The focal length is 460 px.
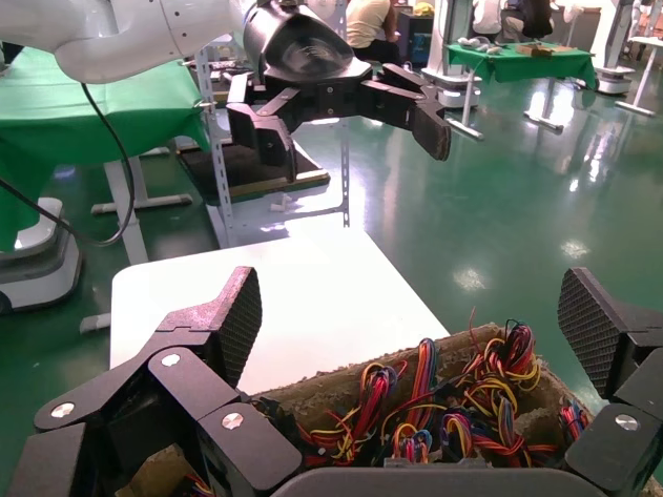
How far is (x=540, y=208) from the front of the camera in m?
2.587

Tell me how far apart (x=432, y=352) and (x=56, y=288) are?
6.654ft

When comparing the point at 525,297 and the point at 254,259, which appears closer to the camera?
the point at 254,259

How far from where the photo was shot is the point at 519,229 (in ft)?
7.872

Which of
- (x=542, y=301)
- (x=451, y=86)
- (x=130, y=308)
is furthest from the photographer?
(x=451, y=86)

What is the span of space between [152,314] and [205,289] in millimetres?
110

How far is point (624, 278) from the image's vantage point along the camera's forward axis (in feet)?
6.613

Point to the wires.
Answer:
(425, 406)

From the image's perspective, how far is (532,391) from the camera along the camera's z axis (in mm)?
396

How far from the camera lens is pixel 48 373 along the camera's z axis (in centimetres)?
171.9

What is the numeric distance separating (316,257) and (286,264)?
0.071m

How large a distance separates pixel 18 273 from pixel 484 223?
2175 mm

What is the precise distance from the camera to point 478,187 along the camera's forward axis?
283.8cm

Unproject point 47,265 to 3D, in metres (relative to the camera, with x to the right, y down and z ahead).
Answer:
(-1.158, 0.070, 2.002)

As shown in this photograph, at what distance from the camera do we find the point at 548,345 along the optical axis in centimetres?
168.8

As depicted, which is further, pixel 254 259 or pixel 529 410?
pixel 254 259

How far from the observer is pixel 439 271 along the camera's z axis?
2135mm

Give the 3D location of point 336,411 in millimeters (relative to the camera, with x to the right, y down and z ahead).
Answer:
(6, 150, 421)
